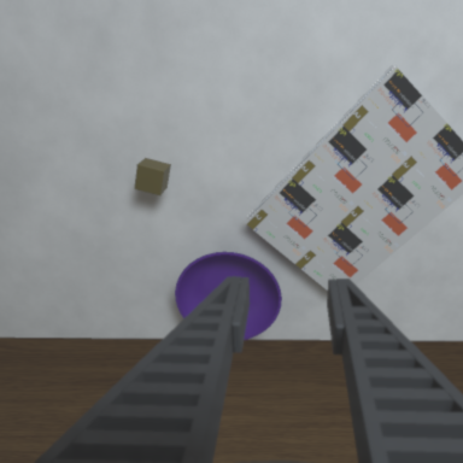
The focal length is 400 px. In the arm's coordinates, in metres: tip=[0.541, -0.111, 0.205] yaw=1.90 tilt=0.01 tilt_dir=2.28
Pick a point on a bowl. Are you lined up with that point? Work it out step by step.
Bowl: at (216, 271)
Where the gripper would land: (287, 127)
Error right in the image ≈ -0.072 m
Error up in the image ≈ -0.145 m
Image right, in the arm's axes = (cos(yaw), sin(yaw)) = (cos(1.90), sin(1.90)) = (-0.323, 0.946)
Image up, in the arm's axes = (-sin(yaw), cos(yaw)) = (-0.946, -0.323)
Move = error right × image right + error up × image up = -0.072 × (-0.323, 0.946) + (-0.145) × (-0.946, -0.323) = (0.160, -0.021) m
New position = tip + move = (0.541, -0.111) + (0.160, -0.021) = (0.701, -0.132) m
Distance to move = √(0.160² + (-0.021)²) = 0.161 m
Lined up (within 0.02 m)? 0.161 ≥ 0.02, so no
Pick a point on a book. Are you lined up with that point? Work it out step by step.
Book: at (368, 185)
Where the gripper would land: (287, 127)
Error right in the image ≈ 0.072 m
Error up in the image ≈ -0.048 m
Image right, in the arm's axes = (cos(yaw), sin(yaw)) = (cos(1.90), sin(1.90)) = (-0.323, 0.946)
Image up, in the arm's axes = (-sin(yaw), cos(yaw)) = (-0.946, -0.323)
Move = error right × image right + error up × image up = 0.072 × (-0.323, 0.946) + (-0.048) × (-0.946, -0.323) = (0.022, 0.084) m
New position = tip + move = (0.541, -0.111) + (0.022, 0.084) = (0.563, -0.027) m
Distance to move = √(0.022² + 0.084²) = 0.087 m
Lined up (within 0.02 m)? 0.087 ≥ 0.02, so no
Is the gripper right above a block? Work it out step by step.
Block: at (152, 176)
Where the gripper would land: (287, 127)
Error right in the image ≈ -0.117 m
Error up in the image ≈ -0.038 m
Image right, in the arm's axes = (cos(yaw), sin(yaw)) = (cos(1.90), sin(1.90)) = (-0.323, 0.946)
Image up, in the arm's axes = (-sin(yaw), cos(yaw)) = (-0.946, -0.323)
Move = error right × image right + error up × image up = -0.117 × (-0.323, 0.946) + (-0.038) × (-0.946, -0.323) = (0.074, -0.098) m
New position = tip + move = (0.541, -0.111) + (0.074, -0.098) = (0.615, -0.209) m
Distance to move = √(0.074² + (-0.098)²) = 0.123 m
Lined up (within 0.02 m)? 0.123 ≥ 0.02, so no
